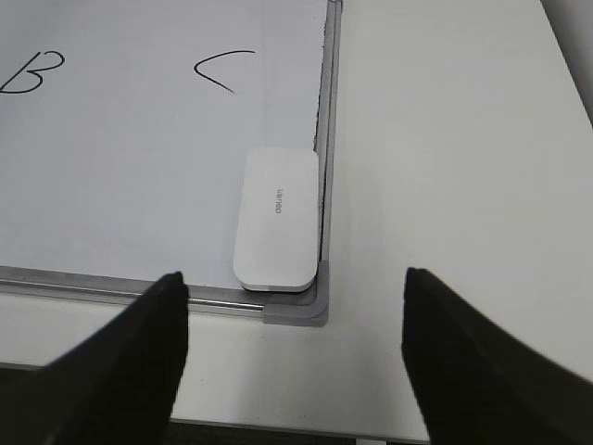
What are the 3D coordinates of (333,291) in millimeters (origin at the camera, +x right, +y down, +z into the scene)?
(26, 66, 349)

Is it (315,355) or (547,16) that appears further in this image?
(547,16)

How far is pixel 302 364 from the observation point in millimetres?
316

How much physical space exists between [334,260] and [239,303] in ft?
0.280

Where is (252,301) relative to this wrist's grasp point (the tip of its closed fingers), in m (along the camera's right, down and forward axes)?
(-0.032, 0.044, 0.206)

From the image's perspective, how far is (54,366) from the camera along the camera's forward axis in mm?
77

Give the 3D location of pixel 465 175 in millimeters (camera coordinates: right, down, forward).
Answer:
(154, -28, 422)

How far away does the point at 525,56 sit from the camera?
1.741ft

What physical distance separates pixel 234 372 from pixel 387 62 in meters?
0.371

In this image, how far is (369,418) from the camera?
0.298m

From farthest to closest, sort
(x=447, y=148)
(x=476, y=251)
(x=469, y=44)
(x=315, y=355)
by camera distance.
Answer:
(x=469, y=44) → (x=447, y=148) → (x=476, y=251) → (x=315, y=355)

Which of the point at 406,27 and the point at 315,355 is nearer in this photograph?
the point at 315,355

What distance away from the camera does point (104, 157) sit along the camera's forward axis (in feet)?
1.342

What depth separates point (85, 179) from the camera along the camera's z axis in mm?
394

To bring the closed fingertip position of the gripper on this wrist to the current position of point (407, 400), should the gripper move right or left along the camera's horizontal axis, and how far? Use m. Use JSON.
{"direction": "right", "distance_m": 0.073}

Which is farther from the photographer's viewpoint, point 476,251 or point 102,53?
point 102,53

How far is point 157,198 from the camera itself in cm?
38.4

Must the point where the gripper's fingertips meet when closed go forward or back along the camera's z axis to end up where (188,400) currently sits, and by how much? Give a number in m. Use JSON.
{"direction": "forward", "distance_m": 0.180}

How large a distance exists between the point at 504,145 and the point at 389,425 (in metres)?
0.289

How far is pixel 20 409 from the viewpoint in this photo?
0.211ft

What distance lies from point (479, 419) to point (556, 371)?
1.5cm

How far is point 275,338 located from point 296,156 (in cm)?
15.2

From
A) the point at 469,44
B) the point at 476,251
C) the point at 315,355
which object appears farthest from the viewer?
the point at 469,44

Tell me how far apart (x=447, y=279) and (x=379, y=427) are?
0.407 ft

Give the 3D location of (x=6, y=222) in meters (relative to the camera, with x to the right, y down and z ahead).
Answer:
(-0.233, 0.013, 0.366)

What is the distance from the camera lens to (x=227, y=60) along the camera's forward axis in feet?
1.621

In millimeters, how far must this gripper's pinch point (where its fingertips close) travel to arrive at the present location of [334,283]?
236
